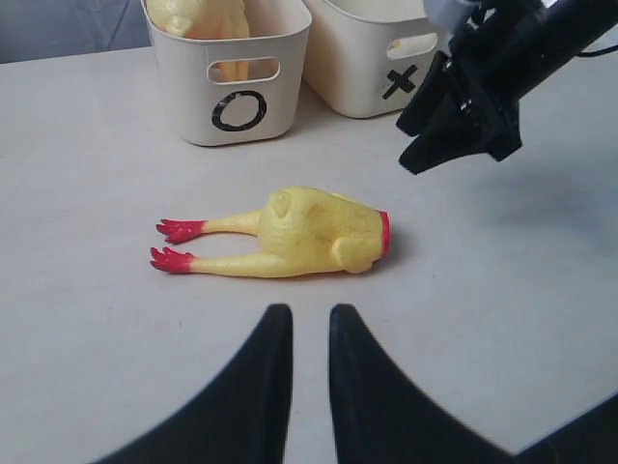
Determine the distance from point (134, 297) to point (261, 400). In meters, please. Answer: 0.389 meters
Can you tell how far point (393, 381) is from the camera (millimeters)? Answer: 82 millimeters
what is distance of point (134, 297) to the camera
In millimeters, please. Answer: 431 millimeters
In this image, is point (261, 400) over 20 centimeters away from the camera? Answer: No
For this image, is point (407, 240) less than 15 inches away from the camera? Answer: No
